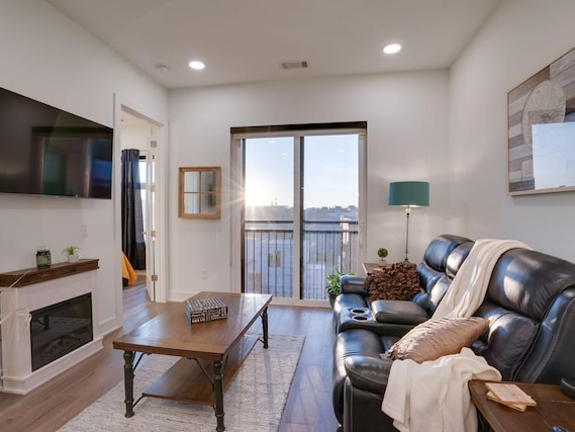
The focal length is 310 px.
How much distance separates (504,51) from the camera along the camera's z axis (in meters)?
2.45

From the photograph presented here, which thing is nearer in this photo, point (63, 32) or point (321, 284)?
point (63, 32)

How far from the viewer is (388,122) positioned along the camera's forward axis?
3.81m

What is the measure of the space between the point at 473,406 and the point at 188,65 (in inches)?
153

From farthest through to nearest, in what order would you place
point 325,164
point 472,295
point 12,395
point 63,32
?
point 325,164, point 63,32, point 12,395, point 472,295

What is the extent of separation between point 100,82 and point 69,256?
5.62 feet

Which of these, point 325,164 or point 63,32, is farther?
point 325,164

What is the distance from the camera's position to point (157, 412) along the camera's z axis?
6.28 ft

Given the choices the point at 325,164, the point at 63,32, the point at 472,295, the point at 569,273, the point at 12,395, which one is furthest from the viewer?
the point at 325,164

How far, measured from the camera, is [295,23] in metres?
2.79

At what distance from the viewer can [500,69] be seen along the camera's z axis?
8.22ft

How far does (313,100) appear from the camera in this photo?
395 cm

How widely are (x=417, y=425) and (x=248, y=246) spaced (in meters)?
3.42

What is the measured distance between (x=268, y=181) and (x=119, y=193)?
5.94 feet

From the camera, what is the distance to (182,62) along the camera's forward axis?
3.50 m

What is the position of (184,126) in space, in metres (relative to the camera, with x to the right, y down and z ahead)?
(-1.42, -1.22, 4.25)

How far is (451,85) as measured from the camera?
360 centimetres

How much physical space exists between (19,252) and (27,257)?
0.08 m

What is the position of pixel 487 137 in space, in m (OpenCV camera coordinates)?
(1.71, -0.67, 2.71)

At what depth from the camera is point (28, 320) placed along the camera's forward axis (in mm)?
2087

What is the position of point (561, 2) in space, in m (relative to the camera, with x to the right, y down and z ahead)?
(1.55, -1.21, 1.81)

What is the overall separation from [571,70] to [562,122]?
27cm

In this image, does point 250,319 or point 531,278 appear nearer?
point 531,278
